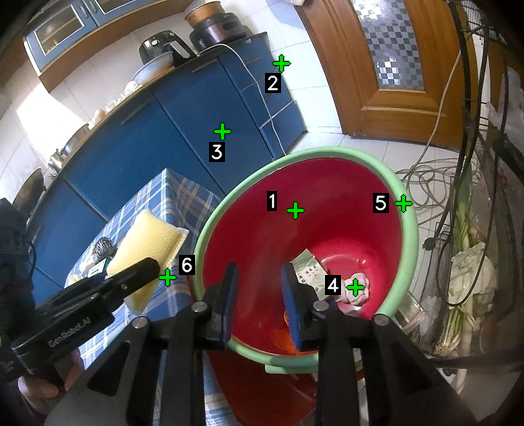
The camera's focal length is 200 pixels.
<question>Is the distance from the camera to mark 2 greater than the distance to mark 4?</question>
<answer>Yes.</answer>
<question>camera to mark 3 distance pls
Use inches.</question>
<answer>35.1 inches.</answer>
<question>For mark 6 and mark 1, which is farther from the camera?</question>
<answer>Mark 1.</answer>
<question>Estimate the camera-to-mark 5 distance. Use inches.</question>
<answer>5.1 inches.</answer>
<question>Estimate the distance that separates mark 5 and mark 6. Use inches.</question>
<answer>9.4 inches.</answer>
